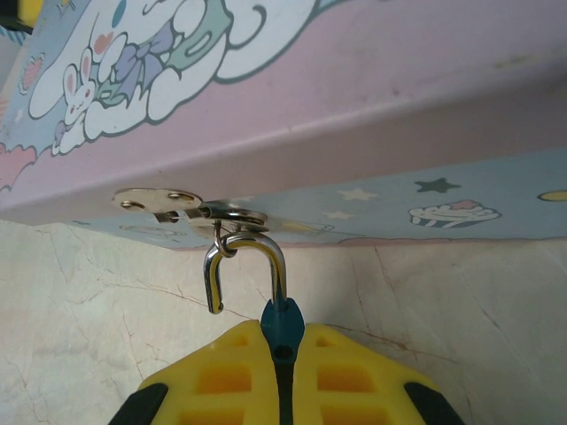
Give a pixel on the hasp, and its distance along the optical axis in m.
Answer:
(155, 199), 0.073 m

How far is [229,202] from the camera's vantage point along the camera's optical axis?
0.078m

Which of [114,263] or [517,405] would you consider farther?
[114,263]

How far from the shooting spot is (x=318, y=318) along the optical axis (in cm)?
11.4

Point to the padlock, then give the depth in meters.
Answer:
[283, 323], 0.088 meters

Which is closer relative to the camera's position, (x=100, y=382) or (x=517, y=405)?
(x=517, y=405)

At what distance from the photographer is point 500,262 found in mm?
89

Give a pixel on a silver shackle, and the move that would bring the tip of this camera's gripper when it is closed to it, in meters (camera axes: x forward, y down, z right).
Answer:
(252, 243), offset (-0.007, -0.028, -0.008)

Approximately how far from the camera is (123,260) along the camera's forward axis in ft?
0.622

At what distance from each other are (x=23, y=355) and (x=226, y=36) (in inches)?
10.49

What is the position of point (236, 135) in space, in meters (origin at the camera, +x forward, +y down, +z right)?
(0.048, -0.011, -0.006)

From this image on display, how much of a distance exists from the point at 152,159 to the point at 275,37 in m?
0.028

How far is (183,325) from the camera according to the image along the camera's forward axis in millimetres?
149

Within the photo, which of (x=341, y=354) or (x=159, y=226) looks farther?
(x=159, y=226)

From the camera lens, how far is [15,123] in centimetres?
10.9

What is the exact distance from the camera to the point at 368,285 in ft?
0.351

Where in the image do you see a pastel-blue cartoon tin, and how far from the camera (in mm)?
(266, 106), 45 mm

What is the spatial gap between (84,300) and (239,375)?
16.9 centimetres

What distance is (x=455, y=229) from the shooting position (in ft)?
0.279

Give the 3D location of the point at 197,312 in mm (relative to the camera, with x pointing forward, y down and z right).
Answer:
(146, 41, -35)
